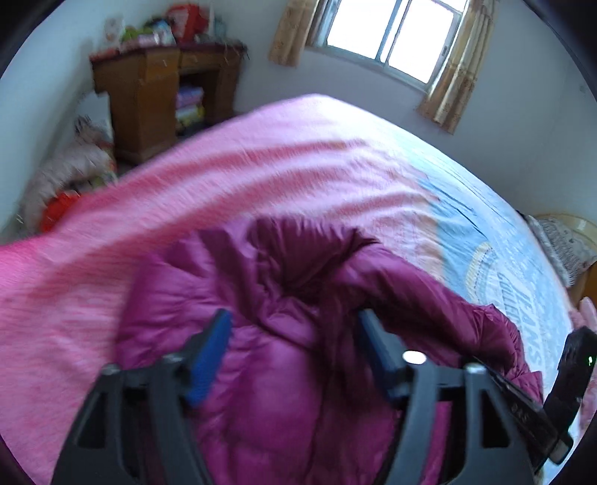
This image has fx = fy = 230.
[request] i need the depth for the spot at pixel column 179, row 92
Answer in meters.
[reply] about 1.090m
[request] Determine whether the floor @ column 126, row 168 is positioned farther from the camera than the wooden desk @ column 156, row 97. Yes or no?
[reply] yes
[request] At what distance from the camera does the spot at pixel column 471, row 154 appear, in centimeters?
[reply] about 138.6cm
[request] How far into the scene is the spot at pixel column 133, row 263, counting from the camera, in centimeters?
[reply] about 12.8cm
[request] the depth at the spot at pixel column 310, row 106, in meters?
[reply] about 0.594m
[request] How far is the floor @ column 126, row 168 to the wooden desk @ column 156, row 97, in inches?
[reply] about 18.3in
